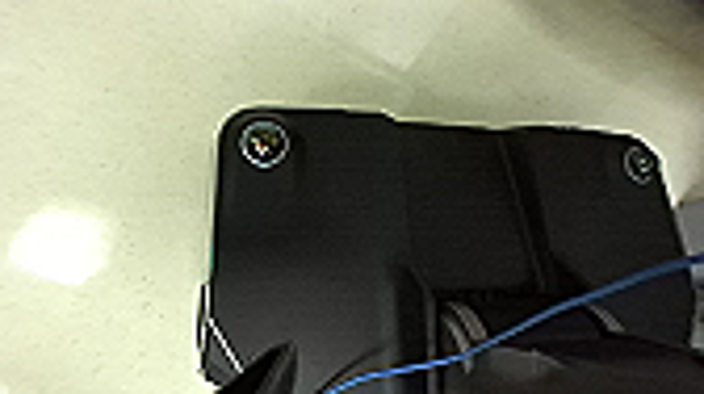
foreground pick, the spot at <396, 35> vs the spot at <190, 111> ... the spot at <190, 111>
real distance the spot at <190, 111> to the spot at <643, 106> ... 1113 millimeters
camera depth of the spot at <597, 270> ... 505 millimeters
